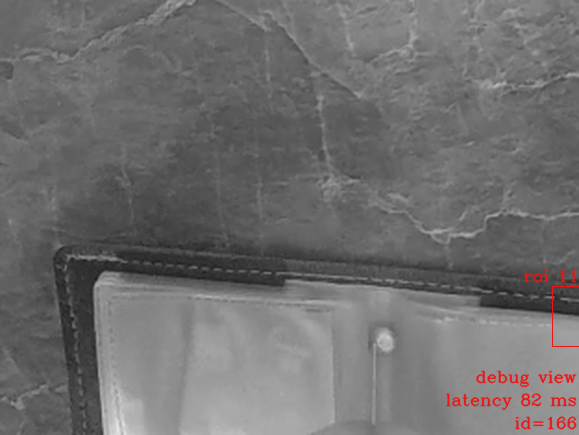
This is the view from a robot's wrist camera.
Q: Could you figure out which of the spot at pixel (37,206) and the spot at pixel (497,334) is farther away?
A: the spot at pixel (37,206)
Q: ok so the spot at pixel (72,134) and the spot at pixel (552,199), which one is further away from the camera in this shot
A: the spot at pixel (72,134)
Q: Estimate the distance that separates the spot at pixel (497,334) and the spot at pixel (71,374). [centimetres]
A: 10.6 cm
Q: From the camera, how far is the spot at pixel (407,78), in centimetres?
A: 14.4 cm
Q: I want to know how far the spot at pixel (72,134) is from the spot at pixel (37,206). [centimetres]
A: 2.2 cm
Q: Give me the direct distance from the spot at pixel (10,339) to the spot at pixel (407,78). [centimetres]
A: 12.6 cm
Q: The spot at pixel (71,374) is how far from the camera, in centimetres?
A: 18.7 cm
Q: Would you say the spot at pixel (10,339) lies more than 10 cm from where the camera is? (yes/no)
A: yes
